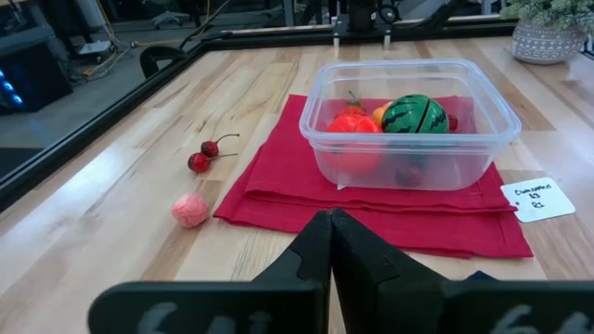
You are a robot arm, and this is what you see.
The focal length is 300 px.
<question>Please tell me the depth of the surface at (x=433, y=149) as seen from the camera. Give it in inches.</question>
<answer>8.9 inches</answer>
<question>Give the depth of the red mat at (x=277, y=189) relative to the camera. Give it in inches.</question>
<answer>11.1 inches</answer>
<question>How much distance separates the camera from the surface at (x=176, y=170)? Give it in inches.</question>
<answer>13.5 inches</answer>
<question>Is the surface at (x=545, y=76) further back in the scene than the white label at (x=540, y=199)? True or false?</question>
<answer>true</answer>
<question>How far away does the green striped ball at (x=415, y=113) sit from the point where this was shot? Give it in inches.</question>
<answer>10.6 inches</answer>
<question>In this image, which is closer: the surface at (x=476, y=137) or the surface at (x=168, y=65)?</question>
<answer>the surface at (x=476, y=137)</answer>
